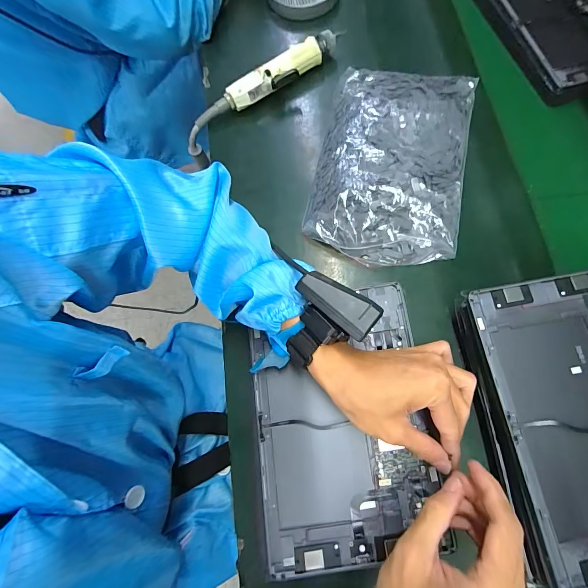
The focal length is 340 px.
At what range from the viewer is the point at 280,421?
1.091 ft

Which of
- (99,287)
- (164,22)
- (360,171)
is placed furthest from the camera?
(164,22)

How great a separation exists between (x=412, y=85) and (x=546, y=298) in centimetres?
32.7

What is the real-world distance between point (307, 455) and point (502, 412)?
18.4cm

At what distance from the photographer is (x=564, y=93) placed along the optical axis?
1.438 ft

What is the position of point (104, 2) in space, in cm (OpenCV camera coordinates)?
(-22.3, -34.7, 43.9)

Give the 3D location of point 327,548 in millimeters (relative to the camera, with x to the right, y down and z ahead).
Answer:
(32, 228, 292)

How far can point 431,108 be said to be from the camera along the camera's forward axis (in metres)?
0.427

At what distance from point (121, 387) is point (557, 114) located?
630 mm

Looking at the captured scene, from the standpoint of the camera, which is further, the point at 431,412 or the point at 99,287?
the point at 99,287

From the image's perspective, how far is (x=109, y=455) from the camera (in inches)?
10.44

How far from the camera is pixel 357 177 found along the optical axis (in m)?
0.405

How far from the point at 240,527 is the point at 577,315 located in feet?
1.270

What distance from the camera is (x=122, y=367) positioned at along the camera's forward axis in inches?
11.46

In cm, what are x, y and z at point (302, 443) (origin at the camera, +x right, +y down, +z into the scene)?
(1.0, 14.6, 32.5)

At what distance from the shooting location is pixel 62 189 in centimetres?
23.8

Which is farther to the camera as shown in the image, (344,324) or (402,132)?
(402,132)

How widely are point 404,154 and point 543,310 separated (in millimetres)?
241

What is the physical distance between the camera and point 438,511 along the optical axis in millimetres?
226

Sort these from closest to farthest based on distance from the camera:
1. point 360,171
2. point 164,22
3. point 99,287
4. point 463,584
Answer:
point 463,584 < point 99,287 < point 360,171 < point 164,22

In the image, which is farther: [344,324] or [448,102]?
[448,102]

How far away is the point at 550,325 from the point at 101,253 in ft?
1.294

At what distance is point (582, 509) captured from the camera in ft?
0.837
